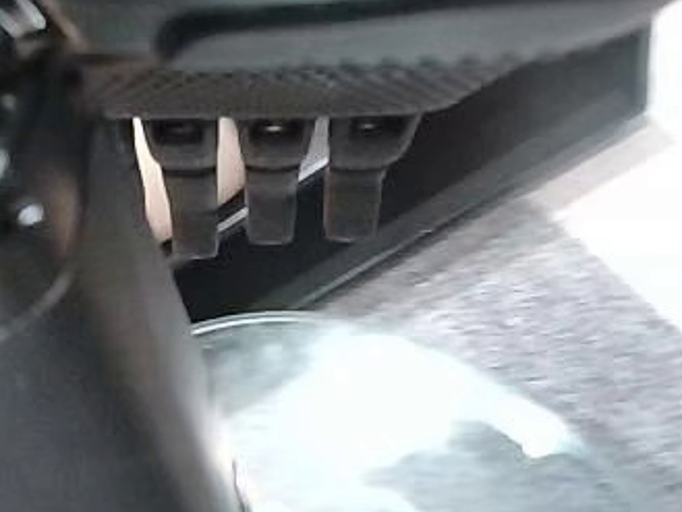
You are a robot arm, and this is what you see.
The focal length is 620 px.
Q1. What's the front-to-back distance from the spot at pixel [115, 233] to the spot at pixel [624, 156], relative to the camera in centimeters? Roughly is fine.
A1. 67 centimetres.

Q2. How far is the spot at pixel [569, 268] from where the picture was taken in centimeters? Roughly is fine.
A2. 68 centimetres.

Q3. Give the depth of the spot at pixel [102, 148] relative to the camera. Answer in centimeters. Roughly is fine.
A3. 6 centimetres.

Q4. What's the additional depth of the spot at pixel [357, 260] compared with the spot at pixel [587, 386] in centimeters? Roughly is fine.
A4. 10 centimetres.

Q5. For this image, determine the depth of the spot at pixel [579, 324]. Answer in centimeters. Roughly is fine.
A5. 65 centimetres.

